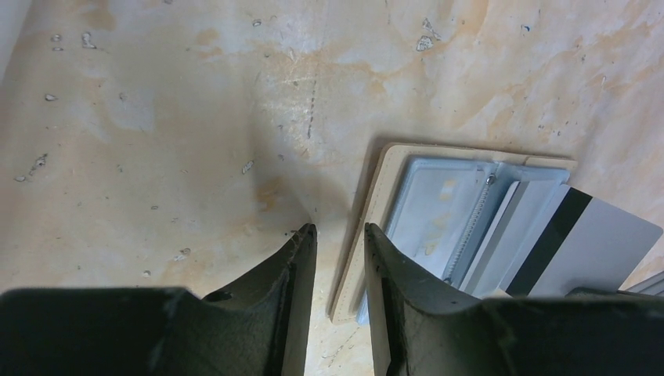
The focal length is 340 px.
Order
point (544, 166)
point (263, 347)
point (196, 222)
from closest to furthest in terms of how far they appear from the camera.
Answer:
point (263, 347) → point (196, 222) → point (544, 166)

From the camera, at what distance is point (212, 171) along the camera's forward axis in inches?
4.79

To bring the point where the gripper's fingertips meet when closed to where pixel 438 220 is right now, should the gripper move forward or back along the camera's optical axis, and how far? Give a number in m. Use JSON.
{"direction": "forward", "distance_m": 0.026}

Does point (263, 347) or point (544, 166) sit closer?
point (263, 347)

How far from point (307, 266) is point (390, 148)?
0.215ft

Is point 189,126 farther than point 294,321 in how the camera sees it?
Yes

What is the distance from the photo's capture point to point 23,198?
10.0cm

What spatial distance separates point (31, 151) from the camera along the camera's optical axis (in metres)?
0.096

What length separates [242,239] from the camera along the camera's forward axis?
140 mm

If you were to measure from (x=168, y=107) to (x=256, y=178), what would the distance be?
0.039 metres

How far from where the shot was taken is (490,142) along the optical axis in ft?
0.593

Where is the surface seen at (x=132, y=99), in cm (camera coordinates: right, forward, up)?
(-6.2, 10.1, 2.7)

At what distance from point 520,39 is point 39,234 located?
206mm

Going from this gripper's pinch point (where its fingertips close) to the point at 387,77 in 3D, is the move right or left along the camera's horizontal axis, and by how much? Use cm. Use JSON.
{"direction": "right", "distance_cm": 2.0}

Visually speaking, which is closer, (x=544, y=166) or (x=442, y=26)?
(x=442, y=26)

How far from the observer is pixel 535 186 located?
0.645 ft

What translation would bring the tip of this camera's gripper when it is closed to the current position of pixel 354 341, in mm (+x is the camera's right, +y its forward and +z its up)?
(10, 57, -75)

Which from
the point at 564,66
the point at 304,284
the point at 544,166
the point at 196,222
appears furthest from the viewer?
the point at 544,166

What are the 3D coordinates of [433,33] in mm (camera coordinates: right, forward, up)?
(39, 137, 63)

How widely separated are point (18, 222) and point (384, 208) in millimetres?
134

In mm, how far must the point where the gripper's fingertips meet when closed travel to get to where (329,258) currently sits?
23

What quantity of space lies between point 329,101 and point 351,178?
0.037 metres

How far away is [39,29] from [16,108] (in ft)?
0.074

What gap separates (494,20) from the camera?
0.482 ft

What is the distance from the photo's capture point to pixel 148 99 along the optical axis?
10.3 cm

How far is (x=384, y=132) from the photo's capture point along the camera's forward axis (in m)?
0.147

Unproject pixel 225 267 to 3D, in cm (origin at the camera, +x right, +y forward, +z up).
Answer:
(-4.7, 14.2, -3.3)
